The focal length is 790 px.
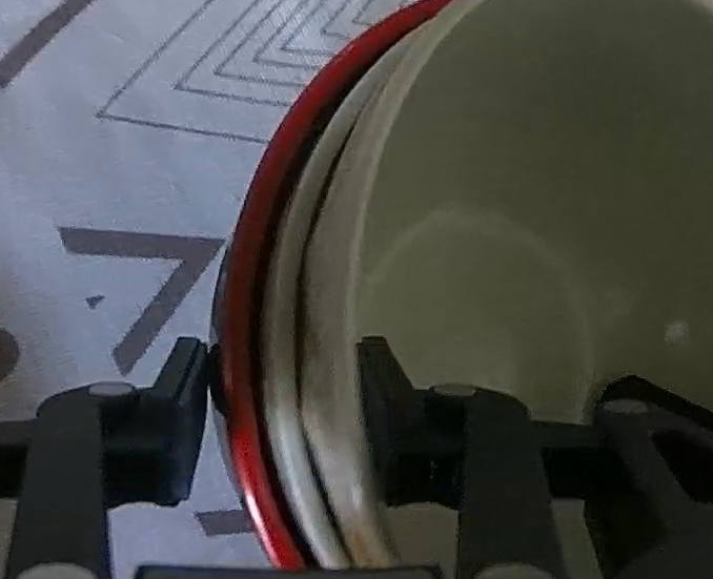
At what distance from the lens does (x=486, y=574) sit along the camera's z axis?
0.223 ft

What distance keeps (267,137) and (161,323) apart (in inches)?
2.46

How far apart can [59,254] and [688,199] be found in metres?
0.163

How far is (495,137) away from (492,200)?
1.9cm

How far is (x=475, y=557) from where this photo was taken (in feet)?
0.232

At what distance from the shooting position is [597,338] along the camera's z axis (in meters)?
0.214

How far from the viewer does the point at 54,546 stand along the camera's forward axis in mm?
68

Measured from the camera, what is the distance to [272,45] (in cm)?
22.7

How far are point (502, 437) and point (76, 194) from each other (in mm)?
140

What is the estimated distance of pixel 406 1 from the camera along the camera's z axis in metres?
0.254

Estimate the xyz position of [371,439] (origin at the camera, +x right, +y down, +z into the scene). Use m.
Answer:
(0.002, 0.022, 0.113)

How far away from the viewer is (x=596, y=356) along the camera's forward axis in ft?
0.702

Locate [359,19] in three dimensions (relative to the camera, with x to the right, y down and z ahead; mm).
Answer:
(2, -87, 243)

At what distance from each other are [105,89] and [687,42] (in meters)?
0.150

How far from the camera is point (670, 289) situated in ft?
0.670

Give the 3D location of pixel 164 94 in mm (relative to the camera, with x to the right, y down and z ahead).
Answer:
(-53, -54, 208)

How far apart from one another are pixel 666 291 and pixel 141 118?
0.152 m

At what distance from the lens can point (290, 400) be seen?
0.393 feet
